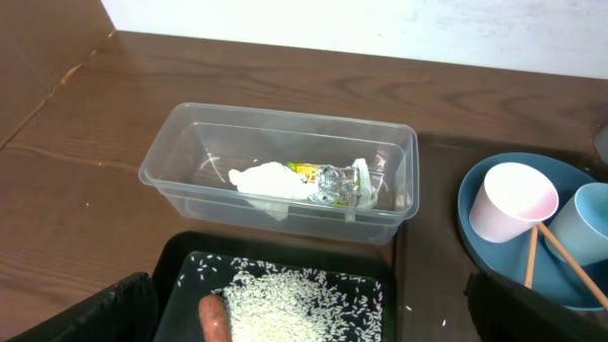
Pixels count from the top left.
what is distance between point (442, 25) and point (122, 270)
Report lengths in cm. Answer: 62.7 cm.
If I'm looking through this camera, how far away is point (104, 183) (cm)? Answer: 49.4 cm.
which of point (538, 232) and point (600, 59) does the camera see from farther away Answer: Point (600, 59).
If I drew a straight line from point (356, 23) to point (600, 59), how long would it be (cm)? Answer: 42.8 cm.
